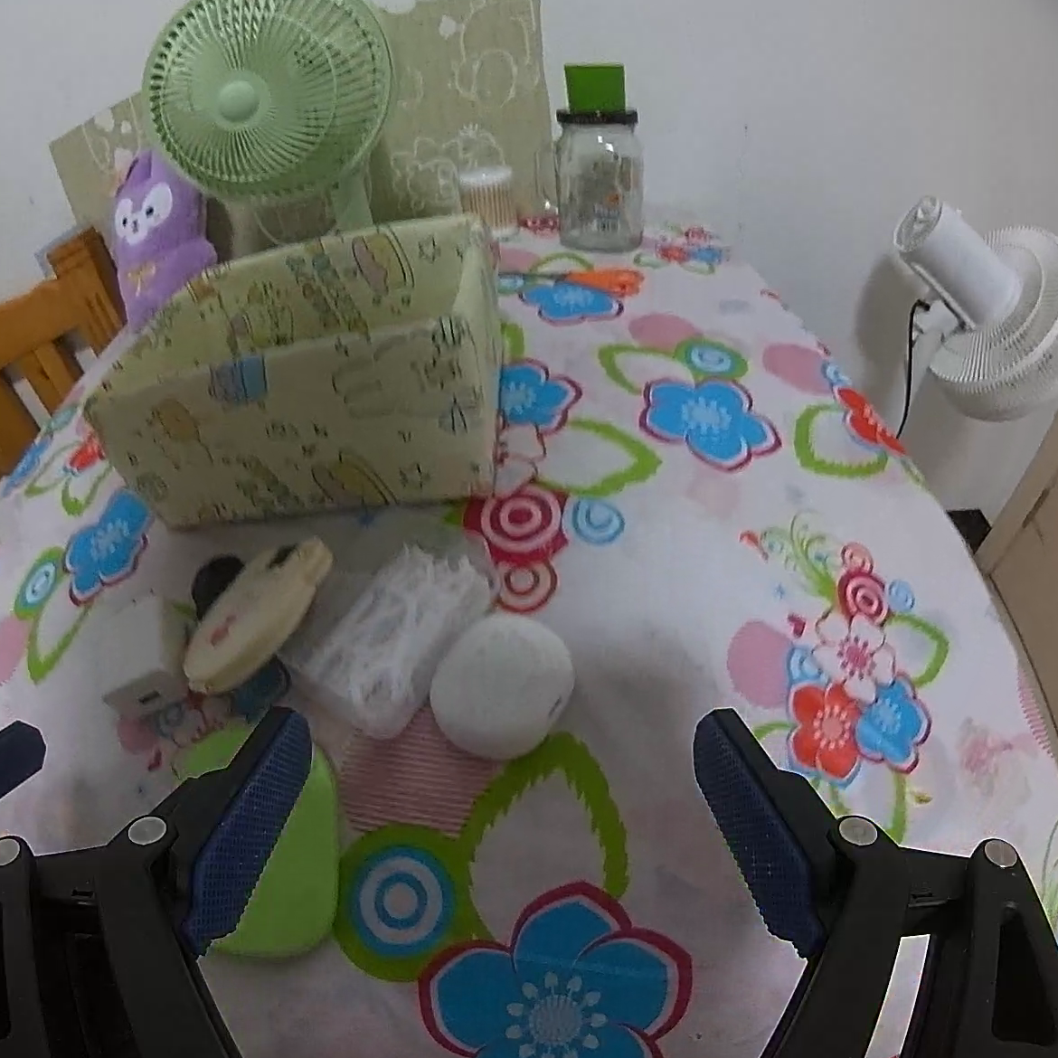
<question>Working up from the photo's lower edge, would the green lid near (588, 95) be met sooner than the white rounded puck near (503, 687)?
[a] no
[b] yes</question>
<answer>a</answer>
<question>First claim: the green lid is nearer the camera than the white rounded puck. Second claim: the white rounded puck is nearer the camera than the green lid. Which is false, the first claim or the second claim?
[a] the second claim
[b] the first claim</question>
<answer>b</answer>
